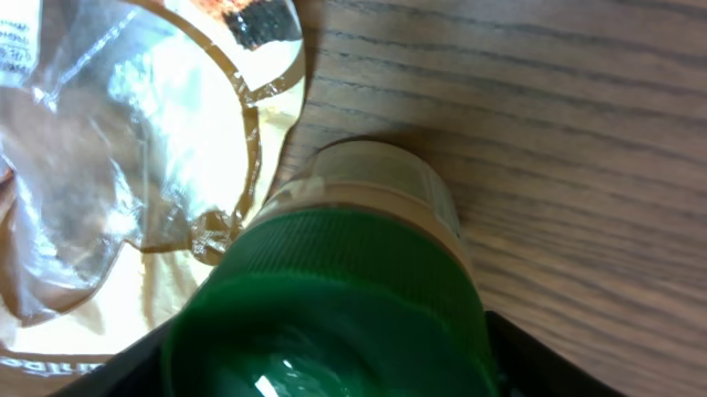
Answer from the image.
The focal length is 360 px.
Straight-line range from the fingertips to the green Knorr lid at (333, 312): 3.7 cm.
